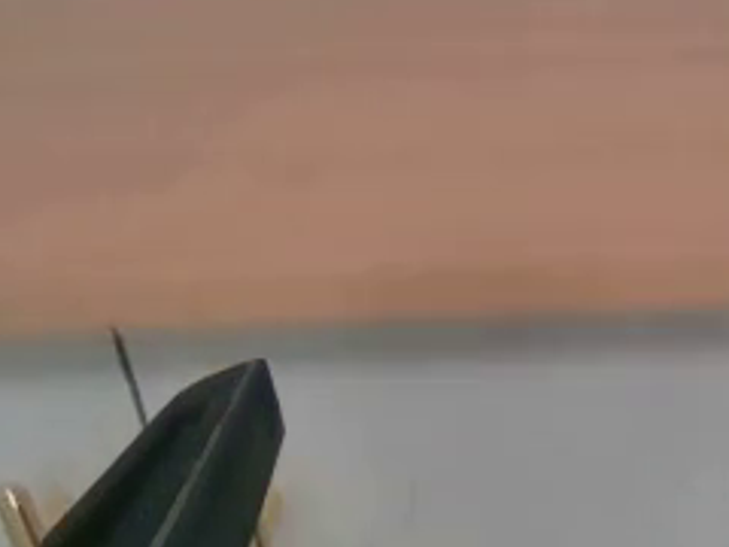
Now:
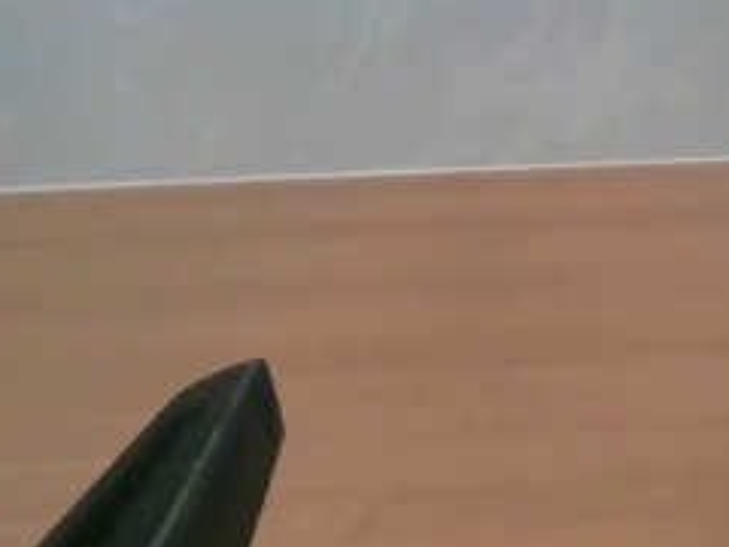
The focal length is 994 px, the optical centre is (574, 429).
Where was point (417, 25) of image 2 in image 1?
out of view
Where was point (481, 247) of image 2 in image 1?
[460, 5]
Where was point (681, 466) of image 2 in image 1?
[694, 130]
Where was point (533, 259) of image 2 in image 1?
[519, 12]
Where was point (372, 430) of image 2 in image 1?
[317, 112]
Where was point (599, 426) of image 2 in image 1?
[593, 106]
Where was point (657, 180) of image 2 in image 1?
out of view
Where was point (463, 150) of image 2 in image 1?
out of view
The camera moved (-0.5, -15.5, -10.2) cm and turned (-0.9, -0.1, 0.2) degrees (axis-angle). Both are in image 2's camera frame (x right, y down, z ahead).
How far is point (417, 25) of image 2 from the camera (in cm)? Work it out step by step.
Same point in image 1: out of view, so can't triangulate
Estimated depth ≈ 83.3 cm
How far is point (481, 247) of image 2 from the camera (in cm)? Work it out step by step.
Same point in image 1: (460, 5)
Lens distortion: small
With the camera's turn undone = (460, 5) rotated by (0.9, 0.1, -0.2) degrees = (459, -13)
Parallax in y = -13 - 247 = -260 px
Pixels from centre = -13 - 429 = -442 px
Depth = (focal length * move down - pixels from centre * move ahead) / parallax = (994 * (-15.5) - (-442) * (-10.2)) / (-260) = (-15407 - 4508.4) / (-260) = -19915.4 / (-260) = 76.6 cm
